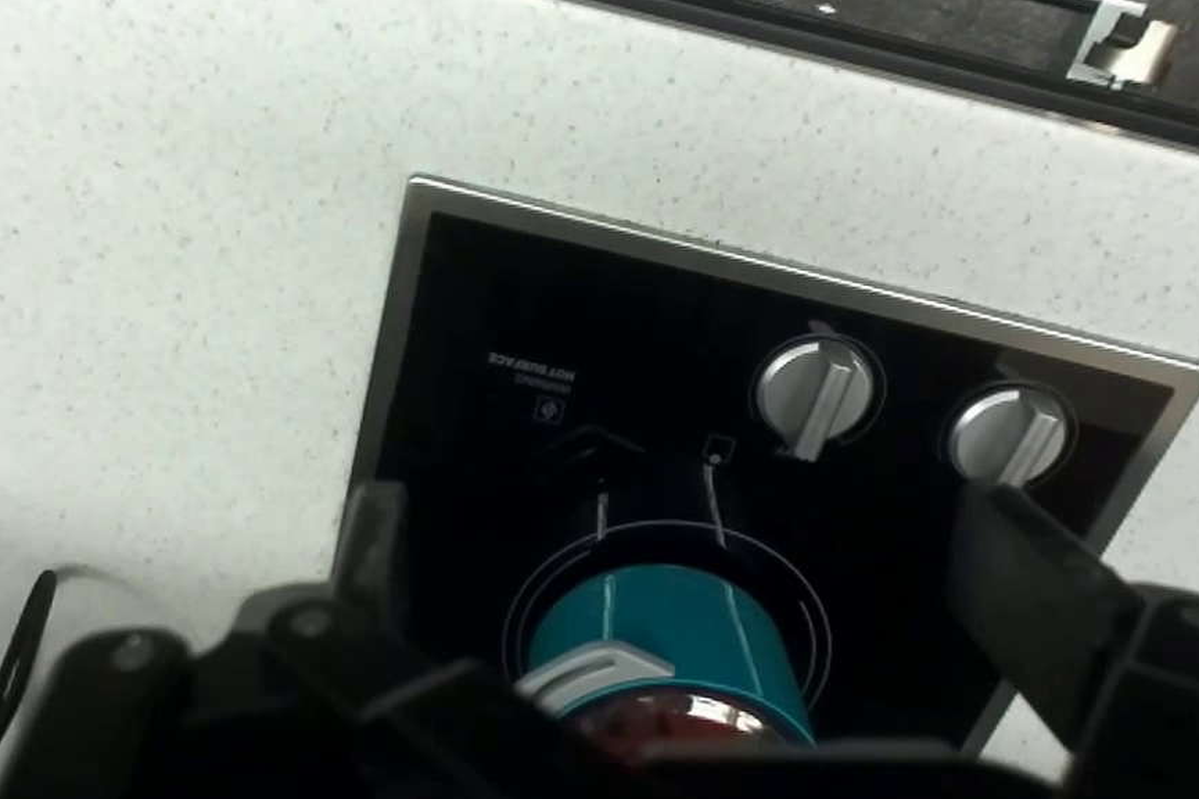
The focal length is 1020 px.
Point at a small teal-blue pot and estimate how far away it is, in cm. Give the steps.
Pixel: (670, 609)
Endpoints: (532, 631), (787, 659)
Size in pixels = √((787 − 532)² + (659 − 631)²) = 257 px
Actual size ≈ 10.0 cm
Depth = focal length × actual size / size in pixels = 1020 × 10.0 / 257 = 39.7 cm
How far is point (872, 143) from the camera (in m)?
0.34
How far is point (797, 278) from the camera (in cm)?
36.3
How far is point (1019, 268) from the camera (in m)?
0.36
